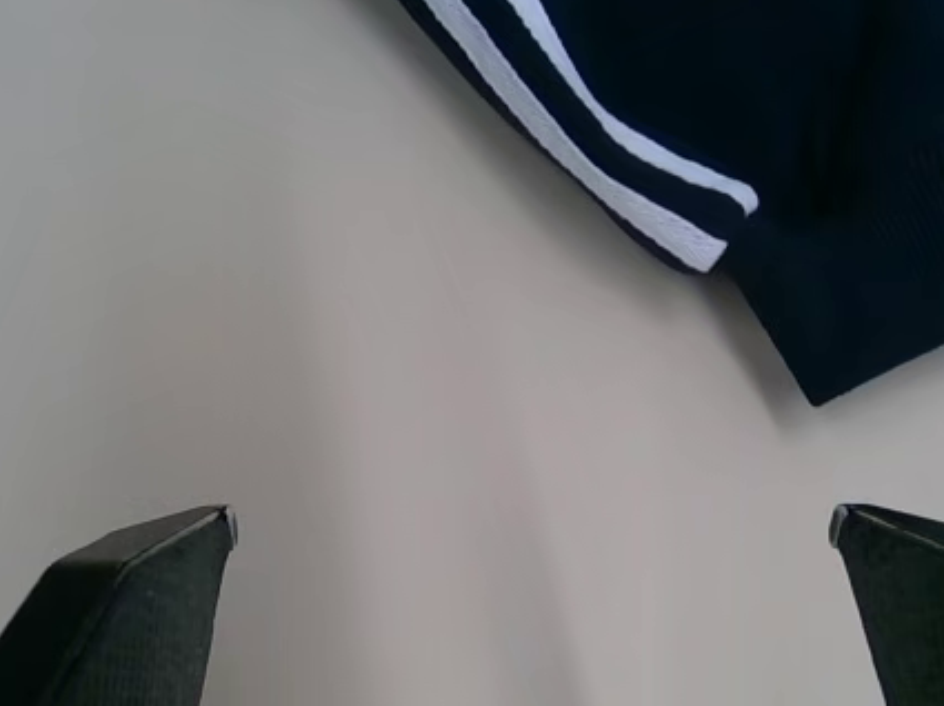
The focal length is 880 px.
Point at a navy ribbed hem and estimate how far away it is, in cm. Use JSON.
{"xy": [860, 291], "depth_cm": 20.9}
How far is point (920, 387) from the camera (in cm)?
22.3
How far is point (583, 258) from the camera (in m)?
0.237
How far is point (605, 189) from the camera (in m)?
0.221
